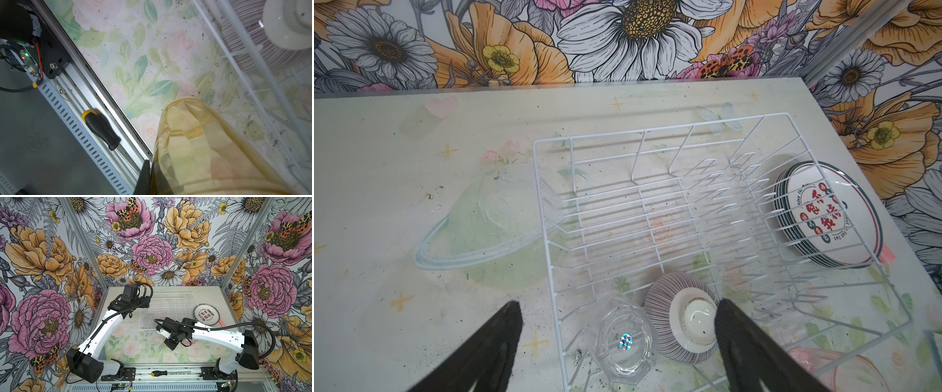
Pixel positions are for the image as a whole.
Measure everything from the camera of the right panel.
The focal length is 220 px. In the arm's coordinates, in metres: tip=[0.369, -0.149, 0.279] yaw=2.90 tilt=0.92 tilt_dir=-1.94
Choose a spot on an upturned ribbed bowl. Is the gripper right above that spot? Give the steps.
Upturned ribbed bowl: pixel (681, 326)
Where the gripper would land: (588, 305)
Error right in the picture ≈ 0.109 m
Error up in the picture ≈ -0.021 m
Picture right, in the arm's axes = (cos(yaw), sin(yaw)) = (cos(2.90), sin(2.90)) = (-0.971, 0.239)
Picture up, in the arm's axes = (-sin(yaw), cos(yaw)) = (-0.239, -0.971)
Move = error right × picture right + error up × picture up = 0.109 × (-0.971, 0.239) + (-0.021) × (-0.239, -0.971) = (-0.101, 0.046) m
New position = tip + move = (0.369, -0.149) + (-0.101, 0.046) = (0.268, -0.103) m
Distance to move = √((-0.101)² + 0.046²) = 0.111 m
Lined up (within 0.02 m)? 0.111 ≥ 0.02, so no
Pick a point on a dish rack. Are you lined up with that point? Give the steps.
Dish rack: pixel (653, 203)
Where the gripper would land: (588, 305)
Error right in the picture ≈ 0.112 m
Error up in the picture ≈ 0.157 m
Picture right, in the arm's axes = (cos(yaw), sin(yaw)) = (cos(2.90), sin(2.90)) = (-0.971, 0.239)
Picture up, in the arm's axes = (-sin(yaw), cos(yaw)) = (-0.239, -0.971)
Move = error right × picture right + error up × picture up = 0.112 × (-0.971, 0.239) + 0.157 × (-0.239, -0.971) = (-0.146, -0.126) m
New position = tip + move = (0.369, -0.149) + (-0.146, -0.126) = (0.223, -0.275) m
Distance to move = √((-0.146)² + (-0.126)²) = 0.193 m
Lined up (within 0.02 m)? 0.193 ≥ 0.02, so no
